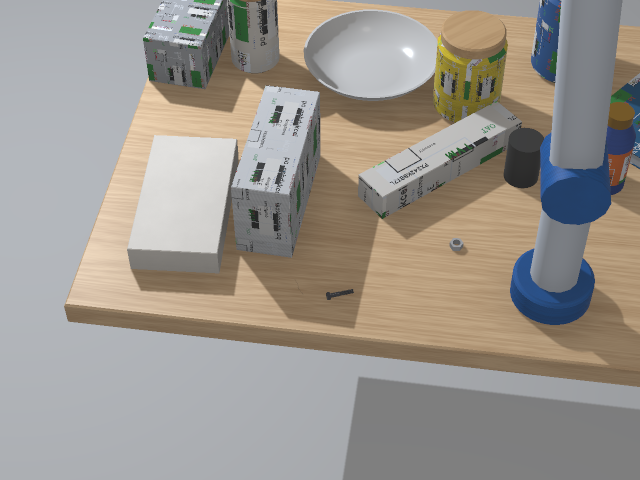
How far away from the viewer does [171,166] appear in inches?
53.68

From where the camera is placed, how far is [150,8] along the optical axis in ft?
8.529

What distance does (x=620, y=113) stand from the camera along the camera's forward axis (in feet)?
4.286

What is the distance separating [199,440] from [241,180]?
0.736m

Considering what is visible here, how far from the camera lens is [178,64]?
1.477m

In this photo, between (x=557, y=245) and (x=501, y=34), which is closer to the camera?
(x=557, y=245)

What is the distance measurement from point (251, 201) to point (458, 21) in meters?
0.340

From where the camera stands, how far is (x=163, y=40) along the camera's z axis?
145.5 cm

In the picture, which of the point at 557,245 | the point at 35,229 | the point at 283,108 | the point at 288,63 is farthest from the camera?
the point at 35,229

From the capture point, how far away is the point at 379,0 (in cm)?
261.1

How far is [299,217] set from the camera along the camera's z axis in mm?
1328

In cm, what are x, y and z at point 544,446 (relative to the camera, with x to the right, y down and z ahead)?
(34.3, 31.6, 187.2)

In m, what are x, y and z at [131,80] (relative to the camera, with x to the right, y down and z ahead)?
(-0.377, -0.319, 2.446)

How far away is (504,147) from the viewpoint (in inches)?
55.75

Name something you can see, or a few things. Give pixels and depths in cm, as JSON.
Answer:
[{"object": "cylinder", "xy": [523, 158], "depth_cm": 134.8}]

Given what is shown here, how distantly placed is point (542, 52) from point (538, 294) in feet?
1.228

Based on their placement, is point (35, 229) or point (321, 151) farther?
point (35, 229)

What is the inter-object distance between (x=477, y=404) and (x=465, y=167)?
638 millimetres
